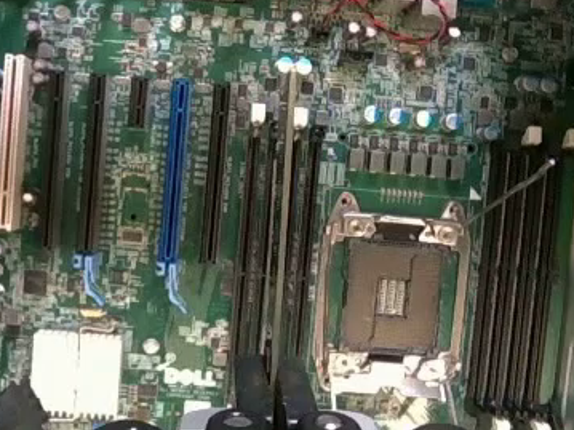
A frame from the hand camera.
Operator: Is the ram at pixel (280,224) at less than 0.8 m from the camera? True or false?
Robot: True
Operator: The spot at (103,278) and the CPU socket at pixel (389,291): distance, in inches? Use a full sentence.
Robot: The distance of the spot at (103,278) from the CPU socket at pixel (389,291) is about 5.8 in.
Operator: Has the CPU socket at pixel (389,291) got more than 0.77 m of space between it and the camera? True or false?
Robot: False
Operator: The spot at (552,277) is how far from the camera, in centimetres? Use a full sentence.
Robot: The range from the camera to the spot at (552,277) is 34.5 cm.
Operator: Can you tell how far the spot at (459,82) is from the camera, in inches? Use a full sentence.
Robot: The depth of the spot at (459,82) is 13.1 in.
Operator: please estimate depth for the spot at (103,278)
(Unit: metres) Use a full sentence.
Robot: The depth of the spot at (103,278) is 0.318 m.
